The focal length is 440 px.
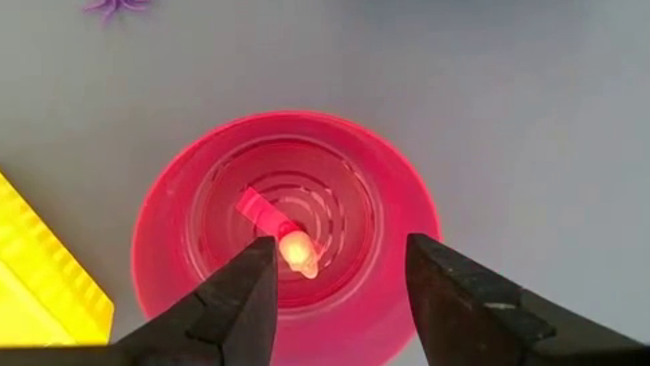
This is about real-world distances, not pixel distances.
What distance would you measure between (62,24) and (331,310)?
0.174 metres

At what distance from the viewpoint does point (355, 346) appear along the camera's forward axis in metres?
0.194

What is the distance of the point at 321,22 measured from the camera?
18.7 cm

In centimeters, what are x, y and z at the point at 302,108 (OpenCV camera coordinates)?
(-1.0, -3.3, 19.5)

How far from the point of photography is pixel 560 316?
0.222 feet

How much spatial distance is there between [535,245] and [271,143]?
0.141m

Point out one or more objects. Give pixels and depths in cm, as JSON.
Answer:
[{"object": "round pink bowl", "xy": [179, 215], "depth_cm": 18.9}]

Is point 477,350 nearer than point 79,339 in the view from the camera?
Yes

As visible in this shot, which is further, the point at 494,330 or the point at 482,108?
the point at 482,108

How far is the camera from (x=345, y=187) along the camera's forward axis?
204mm

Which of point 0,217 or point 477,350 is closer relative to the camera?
point 477,350

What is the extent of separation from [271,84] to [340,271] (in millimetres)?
93

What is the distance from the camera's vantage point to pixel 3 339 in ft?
0.658

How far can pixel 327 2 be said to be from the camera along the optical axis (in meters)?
0.185

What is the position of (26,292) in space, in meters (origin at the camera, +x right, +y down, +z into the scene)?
(-0.102, 0.037, 0.142)

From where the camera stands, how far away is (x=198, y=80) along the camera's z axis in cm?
18.6

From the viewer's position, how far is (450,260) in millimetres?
89

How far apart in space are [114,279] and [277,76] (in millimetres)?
122
